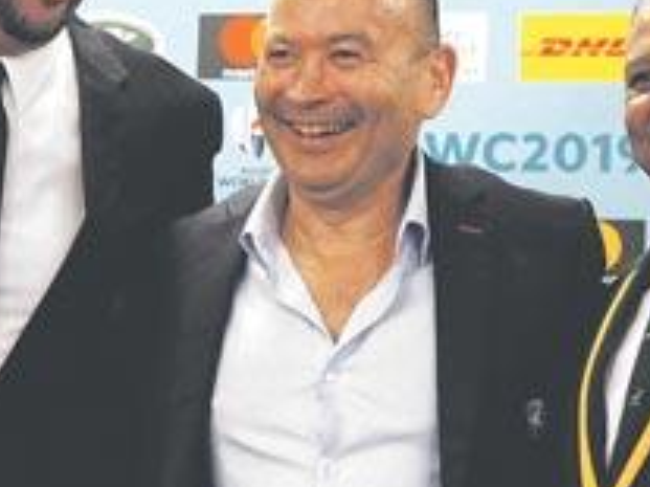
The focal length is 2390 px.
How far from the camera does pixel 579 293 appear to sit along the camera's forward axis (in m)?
3.26

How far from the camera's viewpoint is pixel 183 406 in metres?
3.12

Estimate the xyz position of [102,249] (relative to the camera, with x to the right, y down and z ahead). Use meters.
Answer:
(-0.31, 0.01, 3.31)

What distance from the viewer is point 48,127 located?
339 cm

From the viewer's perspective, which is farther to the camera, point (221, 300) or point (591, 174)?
point (591, 174)

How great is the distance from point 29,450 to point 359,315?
0.49m

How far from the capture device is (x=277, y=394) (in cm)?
310

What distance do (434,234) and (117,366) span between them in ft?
1.56

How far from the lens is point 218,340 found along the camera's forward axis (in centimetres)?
316

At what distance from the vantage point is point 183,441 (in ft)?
10.1

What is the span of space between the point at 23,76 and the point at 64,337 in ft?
1.31

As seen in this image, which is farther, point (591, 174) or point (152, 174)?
point (591, 174)

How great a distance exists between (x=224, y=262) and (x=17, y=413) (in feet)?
1.12

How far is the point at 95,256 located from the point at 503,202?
1.86 ft

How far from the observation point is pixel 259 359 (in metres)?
3.14

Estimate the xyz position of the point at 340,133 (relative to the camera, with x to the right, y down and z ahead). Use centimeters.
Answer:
(2, -15, 318)

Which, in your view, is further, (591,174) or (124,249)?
(591,174)

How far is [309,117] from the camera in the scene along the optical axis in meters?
3.19

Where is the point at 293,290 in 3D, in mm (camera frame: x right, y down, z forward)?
(-42, 63, 3190)

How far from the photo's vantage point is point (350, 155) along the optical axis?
317cm

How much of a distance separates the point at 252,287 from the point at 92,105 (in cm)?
39
